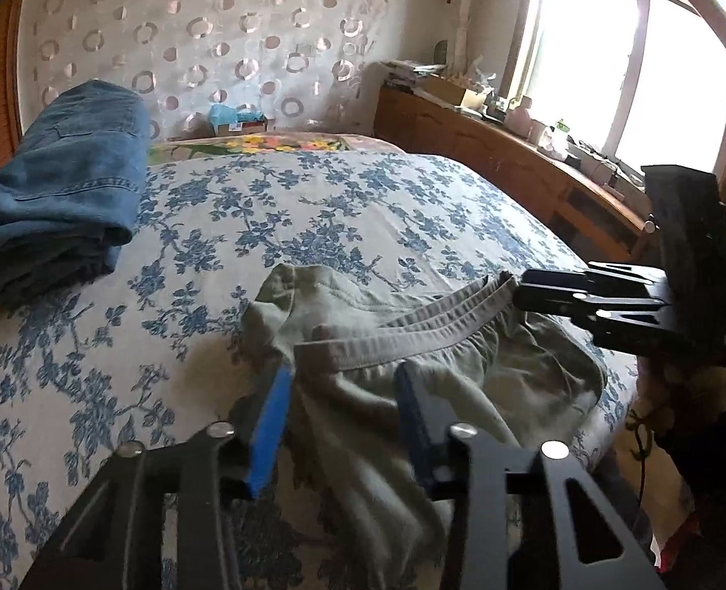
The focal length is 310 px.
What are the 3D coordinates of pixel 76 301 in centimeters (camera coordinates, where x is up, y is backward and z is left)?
(-0.5, -14.8, 19.4)

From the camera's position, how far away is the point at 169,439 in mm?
115

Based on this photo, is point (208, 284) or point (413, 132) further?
point (413, 132)

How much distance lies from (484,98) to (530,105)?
0.963 feet

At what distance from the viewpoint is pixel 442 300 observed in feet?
0.636

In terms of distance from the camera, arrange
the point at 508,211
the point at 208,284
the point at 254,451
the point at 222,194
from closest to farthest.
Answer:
the point at 254,451 → the point at 208,284 → the point at 222,194 → the point at 508,211

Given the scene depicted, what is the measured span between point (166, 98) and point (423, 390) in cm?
194.4

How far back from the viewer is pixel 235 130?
1.439 meters

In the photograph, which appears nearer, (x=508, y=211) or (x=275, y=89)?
(x=508, y=211)

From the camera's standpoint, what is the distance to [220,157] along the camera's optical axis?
345 millimetres

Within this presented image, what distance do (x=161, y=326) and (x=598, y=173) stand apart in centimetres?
173.2

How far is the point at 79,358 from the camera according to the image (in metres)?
0.124

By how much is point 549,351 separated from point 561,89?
1922 millimetres

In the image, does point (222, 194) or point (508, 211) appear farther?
point (508, 211)

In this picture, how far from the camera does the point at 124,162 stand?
0.167 meters

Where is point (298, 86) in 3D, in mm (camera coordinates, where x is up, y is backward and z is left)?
(1267, -1579, 370)

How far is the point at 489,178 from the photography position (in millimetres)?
1416

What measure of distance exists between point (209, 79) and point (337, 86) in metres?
0.798

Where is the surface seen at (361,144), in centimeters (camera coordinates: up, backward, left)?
(66.6, -129.1, -0.1)

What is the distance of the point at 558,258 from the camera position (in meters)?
0.332

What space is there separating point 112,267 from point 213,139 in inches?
43.94

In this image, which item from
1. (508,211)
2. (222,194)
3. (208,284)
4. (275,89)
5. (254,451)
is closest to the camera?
(254,451)

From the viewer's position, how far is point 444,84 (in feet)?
4.927
